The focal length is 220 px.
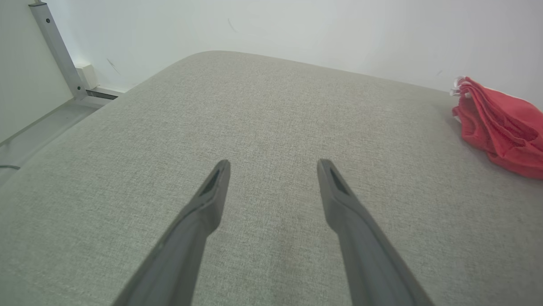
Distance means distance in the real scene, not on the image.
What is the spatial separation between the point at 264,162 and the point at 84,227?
16.3 cm

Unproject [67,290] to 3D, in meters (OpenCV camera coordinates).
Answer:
(-0.144, 0.097, 0.142)

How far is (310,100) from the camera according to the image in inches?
12.25

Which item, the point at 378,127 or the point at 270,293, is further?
the point at 378,127

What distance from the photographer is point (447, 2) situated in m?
0.481

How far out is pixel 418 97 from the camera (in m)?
0.361

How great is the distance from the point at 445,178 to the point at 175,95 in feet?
1.143

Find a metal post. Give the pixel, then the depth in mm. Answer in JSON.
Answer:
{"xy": [56, 47], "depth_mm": 652}

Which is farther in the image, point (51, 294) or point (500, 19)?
point (500, 19)

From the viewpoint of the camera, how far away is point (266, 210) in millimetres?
186

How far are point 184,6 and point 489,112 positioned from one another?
712 mm

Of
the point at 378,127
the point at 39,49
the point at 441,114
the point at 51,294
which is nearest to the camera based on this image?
the point at 51,294

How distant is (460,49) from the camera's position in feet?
1.736

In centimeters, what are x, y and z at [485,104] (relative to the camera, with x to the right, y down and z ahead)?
(26.5, -6.0, 25.8)

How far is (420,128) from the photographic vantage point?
11.06 inches

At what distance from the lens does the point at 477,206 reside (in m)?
0.200

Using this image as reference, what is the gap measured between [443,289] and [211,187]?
188 millimetres

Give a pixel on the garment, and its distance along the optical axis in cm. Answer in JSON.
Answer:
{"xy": [507, 128], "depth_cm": 23.0}

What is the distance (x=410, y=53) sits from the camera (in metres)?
0.563
